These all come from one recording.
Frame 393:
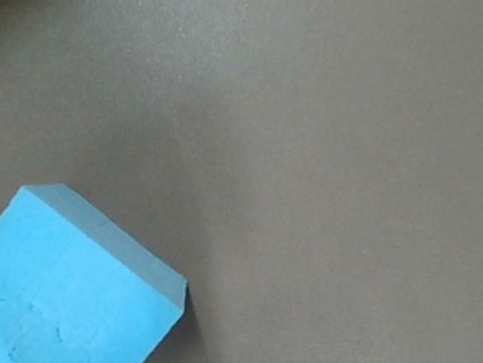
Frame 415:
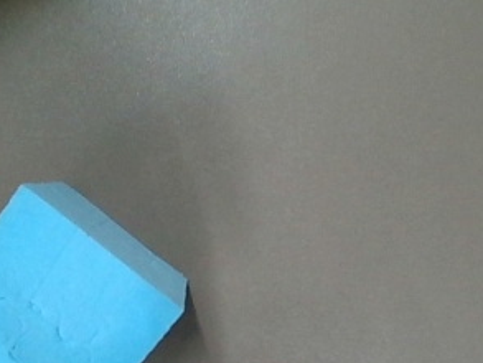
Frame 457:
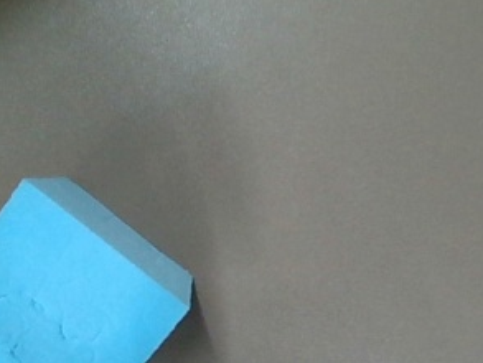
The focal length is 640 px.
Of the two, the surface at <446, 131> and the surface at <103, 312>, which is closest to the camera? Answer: the surface at <103, 312>
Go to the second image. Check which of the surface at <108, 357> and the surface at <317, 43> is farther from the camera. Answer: The surface at <317, 43>, by depth.
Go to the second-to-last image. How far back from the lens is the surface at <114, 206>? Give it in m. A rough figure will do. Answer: The depth is 0.25 m.
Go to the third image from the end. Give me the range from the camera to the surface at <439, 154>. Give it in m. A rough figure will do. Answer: Looks like 0.25 m.
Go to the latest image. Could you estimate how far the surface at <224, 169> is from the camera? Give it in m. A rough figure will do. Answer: Maybe 0.24 m.
